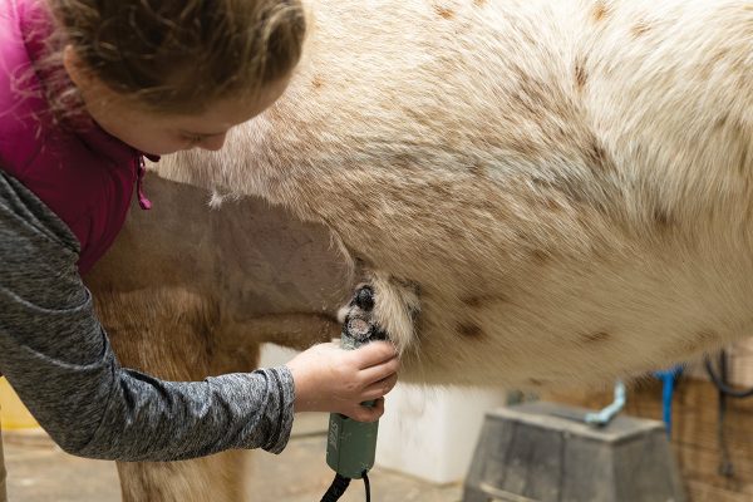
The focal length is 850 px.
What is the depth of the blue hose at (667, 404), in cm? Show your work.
Edges: (681, 366), (668, 436)
Real span ≈ 18.4 cm
Span in pixels = sqrt((681 - 668)^2 + (436 - 366)^2) = 71 px
Depth = focal length * real span / span in pixels = 850 * 18.4 / 71 = 220.3 cm
